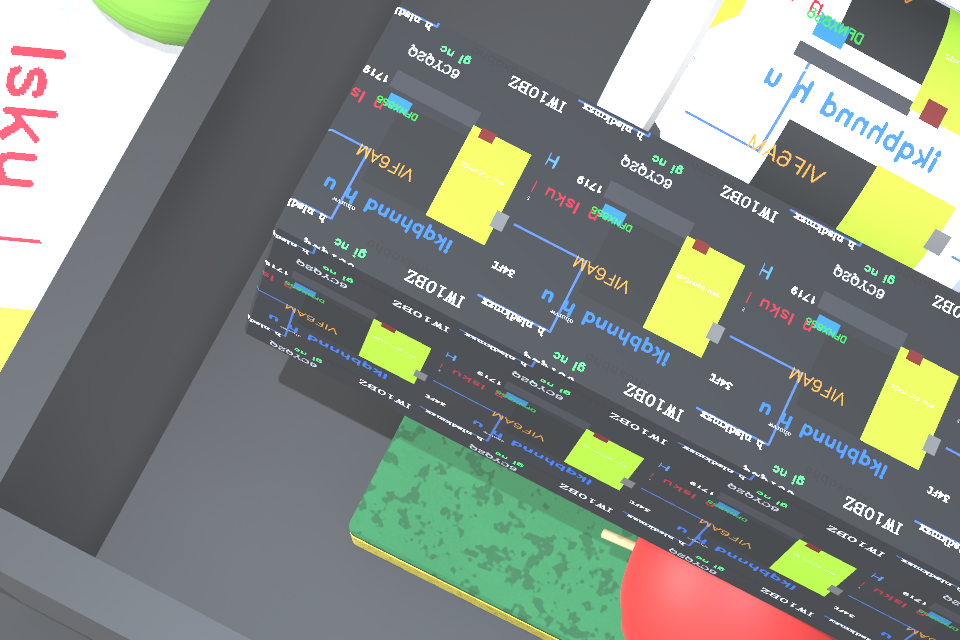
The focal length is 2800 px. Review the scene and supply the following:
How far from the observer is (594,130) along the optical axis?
0.65 m

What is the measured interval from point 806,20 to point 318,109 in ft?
0.50

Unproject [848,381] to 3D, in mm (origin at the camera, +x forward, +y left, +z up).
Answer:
(636, -84, -14)

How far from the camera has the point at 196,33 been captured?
0.68m

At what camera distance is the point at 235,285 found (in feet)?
2.70

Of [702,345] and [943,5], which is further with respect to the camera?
[943,5]

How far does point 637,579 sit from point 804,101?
13.4 centimetres

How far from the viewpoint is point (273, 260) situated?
0.64m

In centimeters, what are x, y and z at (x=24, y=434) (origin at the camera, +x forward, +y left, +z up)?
(65.8, 10.7, -2.7)

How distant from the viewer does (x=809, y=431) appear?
63.0 cm

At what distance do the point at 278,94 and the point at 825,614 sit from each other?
0.20m

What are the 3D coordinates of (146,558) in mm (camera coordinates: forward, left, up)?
(820, 98, -70)

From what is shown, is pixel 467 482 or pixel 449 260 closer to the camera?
pixel 449 260

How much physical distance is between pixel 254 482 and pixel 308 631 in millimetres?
47

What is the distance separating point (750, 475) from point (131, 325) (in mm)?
174

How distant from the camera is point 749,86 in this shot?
29.05 inches

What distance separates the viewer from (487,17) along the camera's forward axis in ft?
2.80

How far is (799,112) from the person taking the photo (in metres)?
0.74

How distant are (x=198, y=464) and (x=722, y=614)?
19.8 centimetres

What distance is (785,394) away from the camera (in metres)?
0.63

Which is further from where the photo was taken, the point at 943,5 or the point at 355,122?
the point at 943,5
